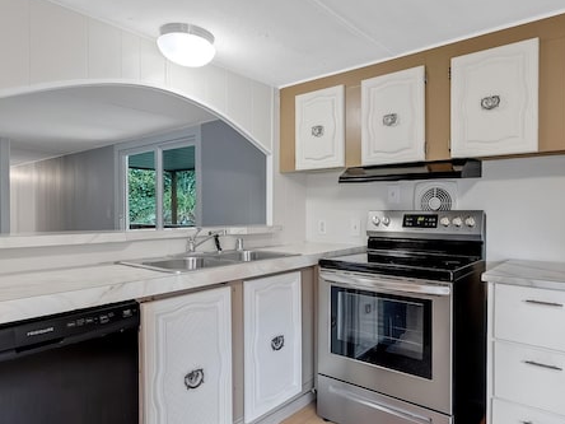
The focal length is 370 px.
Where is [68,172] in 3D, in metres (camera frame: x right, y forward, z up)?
(-1.44, 2.73, 0.27)

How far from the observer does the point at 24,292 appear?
4.24 ft

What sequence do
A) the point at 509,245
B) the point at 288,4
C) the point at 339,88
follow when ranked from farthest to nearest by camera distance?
the point at 339,88, the point at 509,245, the point at 288,4

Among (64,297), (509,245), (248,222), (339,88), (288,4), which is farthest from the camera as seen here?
(248,222)

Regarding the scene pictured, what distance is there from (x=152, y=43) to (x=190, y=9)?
439 mm

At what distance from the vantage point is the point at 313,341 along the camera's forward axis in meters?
2.26

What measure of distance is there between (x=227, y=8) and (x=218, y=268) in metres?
1.17

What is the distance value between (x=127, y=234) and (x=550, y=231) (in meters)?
2.24

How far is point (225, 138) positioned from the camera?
11.2 ft

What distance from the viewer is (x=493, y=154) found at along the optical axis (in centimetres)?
180

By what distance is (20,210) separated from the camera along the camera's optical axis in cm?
210

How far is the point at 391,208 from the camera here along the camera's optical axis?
99.0 inches

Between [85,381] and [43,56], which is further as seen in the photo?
[43,56]

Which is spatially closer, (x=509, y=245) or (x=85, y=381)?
(x=85, y=381)

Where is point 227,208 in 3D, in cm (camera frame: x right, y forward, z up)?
(-48, 341, 3)

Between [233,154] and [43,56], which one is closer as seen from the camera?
[43,56]

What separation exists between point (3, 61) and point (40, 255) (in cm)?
82

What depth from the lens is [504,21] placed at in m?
1.71

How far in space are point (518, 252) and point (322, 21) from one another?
1636 mm

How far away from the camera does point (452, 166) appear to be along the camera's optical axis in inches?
76.3

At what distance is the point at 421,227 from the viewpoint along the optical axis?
2.29m

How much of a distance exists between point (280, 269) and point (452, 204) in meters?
1.15

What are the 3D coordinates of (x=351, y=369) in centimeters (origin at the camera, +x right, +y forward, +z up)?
(38, 199, -86)
